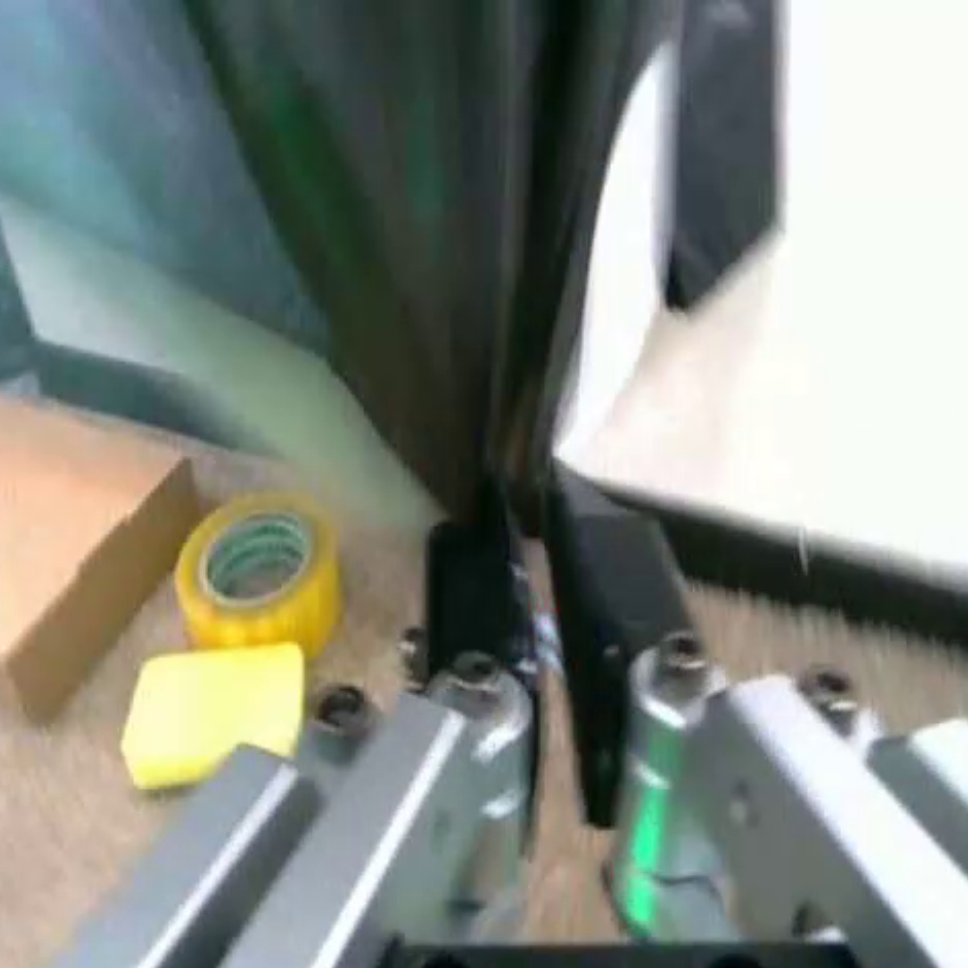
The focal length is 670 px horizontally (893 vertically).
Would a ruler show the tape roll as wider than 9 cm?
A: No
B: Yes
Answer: B
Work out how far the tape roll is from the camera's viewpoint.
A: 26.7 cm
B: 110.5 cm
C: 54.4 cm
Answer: C
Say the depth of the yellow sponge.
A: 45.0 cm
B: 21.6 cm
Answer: A
